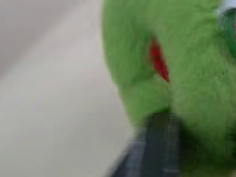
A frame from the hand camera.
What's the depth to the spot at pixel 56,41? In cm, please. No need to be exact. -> Roughly 18 centimetres.
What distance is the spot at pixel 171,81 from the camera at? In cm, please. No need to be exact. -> Around 9 centimetres.
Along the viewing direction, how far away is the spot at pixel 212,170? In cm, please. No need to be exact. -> It's roughly 9 centimetres from the lens.
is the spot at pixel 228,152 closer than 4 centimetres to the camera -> no
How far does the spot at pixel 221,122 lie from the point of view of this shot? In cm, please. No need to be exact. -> 8 centimetres or so.
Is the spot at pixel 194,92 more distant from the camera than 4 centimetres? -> yes
